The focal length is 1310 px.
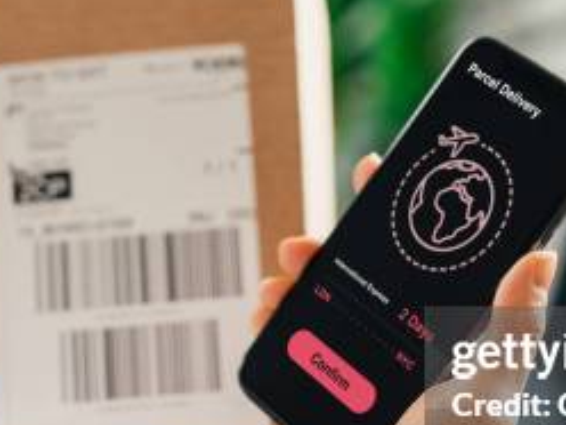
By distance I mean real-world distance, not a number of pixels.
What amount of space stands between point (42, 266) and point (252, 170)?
0.39 ft

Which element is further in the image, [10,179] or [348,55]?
[348,55]

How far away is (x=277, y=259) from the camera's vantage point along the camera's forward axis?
69 cm

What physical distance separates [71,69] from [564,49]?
1.13 m

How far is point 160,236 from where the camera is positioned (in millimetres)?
682

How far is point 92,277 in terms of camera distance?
682mm

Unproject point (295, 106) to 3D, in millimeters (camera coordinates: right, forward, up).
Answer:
(7, 687, 56)

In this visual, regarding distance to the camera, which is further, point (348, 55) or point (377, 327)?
point (348, 55)

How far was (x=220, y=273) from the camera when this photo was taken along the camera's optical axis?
2.25 ft

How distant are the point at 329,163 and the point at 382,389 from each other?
0.56ft

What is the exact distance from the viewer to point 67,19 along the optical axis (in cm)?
70

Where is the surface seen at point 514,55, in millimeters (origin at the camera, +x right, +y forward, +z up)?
(117, 659, 79)

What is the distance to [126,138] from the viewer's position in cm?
69

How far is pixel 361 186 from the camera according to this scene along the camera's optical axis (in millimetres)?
682

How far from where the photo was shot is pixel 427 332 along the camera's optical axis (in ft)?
2.12

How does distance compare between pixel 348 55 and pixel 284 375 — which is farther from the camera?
pixel 348 55

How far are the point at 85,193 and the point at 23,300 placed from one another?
0.21 ft

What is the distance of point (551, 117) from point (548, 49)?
108cm

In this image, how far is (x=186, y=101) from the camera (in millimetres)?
691

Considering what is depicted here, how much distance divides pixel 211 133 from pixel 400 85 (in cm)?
59

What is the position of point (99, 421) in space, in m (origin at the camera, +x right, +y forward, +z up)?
(-0.09, 0.68, -0.11)
